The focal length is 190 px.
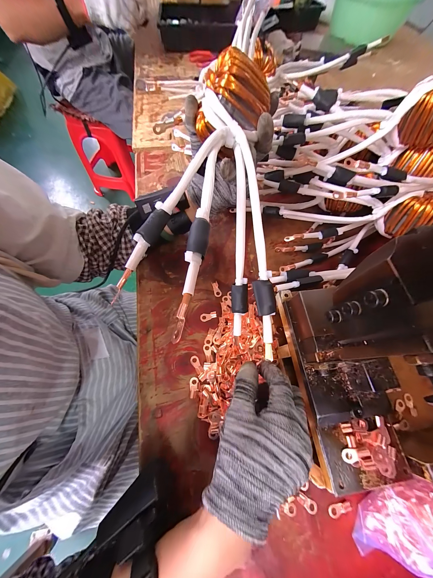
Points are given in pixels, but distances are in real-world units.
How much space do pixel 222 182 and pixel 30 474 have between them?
0.474 meters

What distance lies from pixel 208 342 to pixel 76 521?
0.347 meters

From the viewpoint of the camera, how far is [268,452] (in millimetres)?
146

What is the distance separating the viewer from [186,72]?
0.613m

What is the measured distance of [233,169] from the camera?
226 millimetres

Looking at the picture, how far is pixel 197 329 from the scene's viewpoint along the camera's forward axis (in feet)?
0.939

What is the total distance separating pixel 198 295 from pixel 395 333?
0.239 metres

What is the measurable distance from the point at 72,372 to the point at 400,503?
38.9 cm

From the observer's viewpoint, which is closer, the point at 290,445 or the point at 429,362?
the point at 429,362

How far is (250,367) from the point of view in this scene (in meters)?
0.210

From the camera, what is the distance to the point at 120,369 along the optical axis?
1.069 ft

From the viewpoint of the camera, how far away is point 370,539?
205 mm

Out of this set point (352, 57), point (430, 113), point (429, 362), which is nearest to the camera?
point (429, 362)

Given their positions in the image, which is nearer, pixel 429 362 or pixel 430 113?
pixel 429 362

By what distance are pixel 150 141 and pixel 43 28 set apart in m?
0.502

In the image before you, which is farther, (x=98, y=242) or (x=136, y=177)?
(x=136, y=177)

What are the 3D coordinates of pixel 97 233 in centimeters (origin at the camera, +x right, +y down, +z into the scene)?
(-17.1, -8.0, 27.5)

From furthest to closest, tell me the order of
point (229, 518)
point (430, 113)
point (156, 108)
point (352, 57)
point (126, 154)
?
point (126, 154), point (156, 108), point (352, 57), point (430, 113), point (229, 518)

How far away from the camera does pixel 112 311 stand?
1.288 ft

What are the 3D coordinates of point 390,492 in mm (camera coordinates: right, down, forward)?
(186, 218, 204)

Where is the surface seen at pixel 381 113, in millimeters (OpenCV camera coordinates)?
(221, -236, 256)

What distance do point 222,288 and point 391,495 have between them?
0.303m

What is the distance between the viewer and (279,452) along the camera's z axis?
5.74 inches
